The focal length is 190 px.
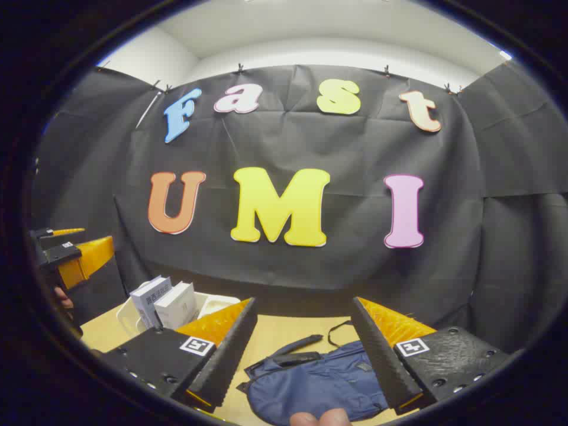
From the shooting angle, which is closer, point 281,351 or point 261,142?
point 281,351

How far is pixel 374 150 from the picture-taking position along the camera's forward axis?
27.49 inches

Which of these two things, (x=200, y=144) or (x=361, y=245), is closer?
(x=361, y=245)

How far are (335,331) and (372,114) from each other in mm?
1056

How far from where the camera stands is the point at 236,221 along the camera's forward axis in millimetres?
738

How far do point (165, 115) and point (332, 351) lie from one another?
4.690 feet

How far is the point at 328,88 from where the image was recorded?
74.7cm

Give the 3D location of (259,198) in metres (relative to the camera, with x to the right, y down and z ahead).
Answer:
(-0.092, -0.064, 0.729)

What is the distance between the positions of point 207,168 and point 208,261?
436mm

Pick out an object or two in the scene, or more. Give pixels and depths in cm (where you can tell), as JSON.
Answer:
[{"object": "wooden table", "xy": [276, 331], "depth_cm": 61.7}, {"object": "blue schoolbag", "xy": [315, 383]}, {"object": "books", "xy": [163, 301]}]

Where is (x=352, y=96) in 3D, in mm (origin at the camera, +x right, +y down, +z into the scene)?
(299, -639, 730)

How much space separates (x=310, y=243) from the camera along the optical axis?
69.5cm

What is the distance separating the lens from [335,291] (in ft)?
2.209

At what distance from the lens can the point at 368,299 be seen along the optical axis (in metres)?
0.663

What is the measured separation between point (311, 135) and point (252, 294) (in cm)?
76.0

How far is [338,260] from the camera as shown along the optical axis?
2.214 ft

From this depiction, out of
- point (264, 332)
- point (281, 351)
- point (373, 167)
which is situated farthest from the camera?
point (373, 167)

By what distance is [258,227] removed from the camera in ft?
2.387
